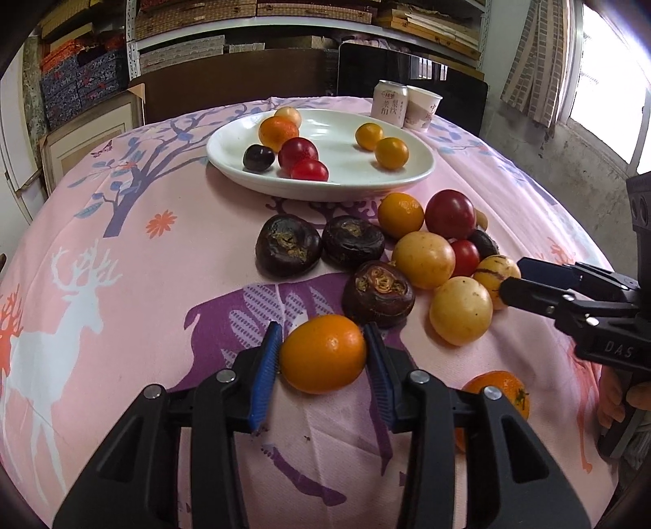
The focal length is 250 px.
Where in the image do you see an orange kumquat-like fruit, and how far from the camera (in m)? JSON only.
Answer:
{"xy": [322, 353], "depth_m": 0.098}

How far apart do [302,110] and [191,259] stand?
0.297m

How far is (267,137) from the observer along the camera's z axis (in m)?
0.246

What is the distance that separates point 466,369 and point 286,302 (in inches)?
4.72

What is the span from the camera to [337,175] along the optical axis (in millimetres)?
243

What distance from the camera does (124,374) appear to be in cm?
10.4

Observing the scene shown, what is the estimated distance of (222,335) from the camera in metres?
0.132

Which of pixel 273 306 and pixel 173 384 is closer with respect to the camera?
pixel 173 384

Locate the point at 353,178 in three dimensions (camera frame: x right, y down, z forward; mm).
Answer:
(32, -91, 241)

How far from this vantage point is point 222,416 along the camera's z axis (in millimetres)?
58

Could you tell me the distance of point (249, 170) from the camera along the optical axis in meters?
0.230

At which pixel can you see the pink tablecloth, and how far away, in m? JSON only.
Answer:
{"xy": [122, 228], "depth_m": 0.183}

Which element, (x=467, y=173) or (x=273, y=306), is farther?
(x=467, y=173)

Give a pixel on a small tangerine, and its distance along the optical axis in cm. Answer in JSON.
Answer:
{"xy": [509, 384], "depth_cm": 8.6}

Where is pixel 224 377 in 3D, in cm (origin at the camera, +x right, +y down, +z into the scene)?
(-3.3, 3.7, 7.5)

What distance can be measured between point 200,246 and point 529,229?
1.152 ft

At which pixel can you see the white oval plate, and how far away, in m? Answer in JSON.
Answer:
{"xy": [326, 187], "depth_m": 0.172}

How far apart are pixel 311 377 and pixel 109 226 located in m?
0.245

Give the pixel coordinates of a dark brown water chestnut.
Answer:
(379, 293)

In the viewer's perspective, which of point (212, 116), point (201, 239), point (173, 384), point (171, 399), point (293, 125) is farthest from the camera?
point (212, 116)

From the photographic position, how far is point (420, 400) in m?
0.067

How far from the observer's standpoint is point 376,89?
360mm
